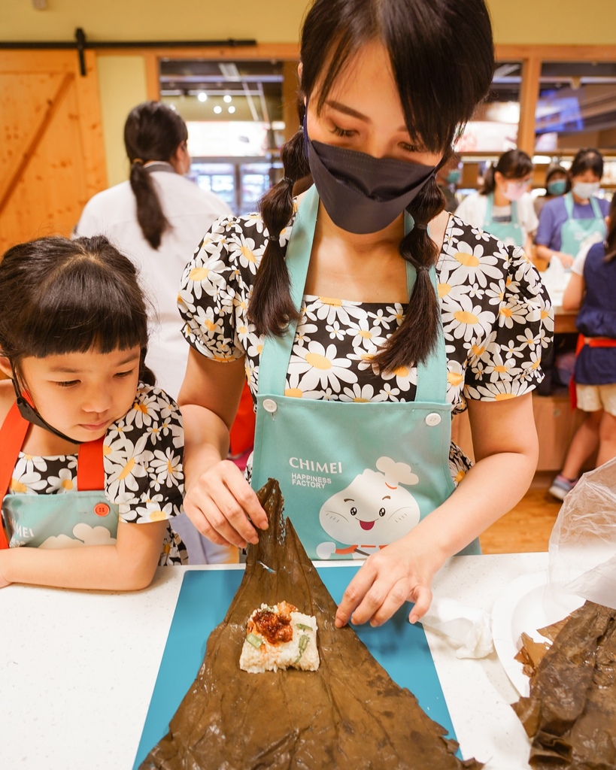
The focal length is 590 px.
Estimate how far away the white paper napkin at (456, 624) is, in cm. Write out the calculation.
Edge pixels: (419, 621), (490, 621)
Actual span ≈ 10.3 cm
Span in the image = 490 - 419 = 71 px
Distance = focal length × actual span / span in the image = 590 × 10.3 / 71 = 85.6 cm
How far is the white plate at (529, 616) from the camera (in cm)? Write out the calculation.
Edge pixels: (580, 596), (520, 695)
Actual span ≈ 18.2 cm
Span in the image = √((580 - 520)² + (695 - 596)²) = 116 px
Distance = focal length × actual span / span in the image = 590 × 18.2 / 116 = 92.6 cm
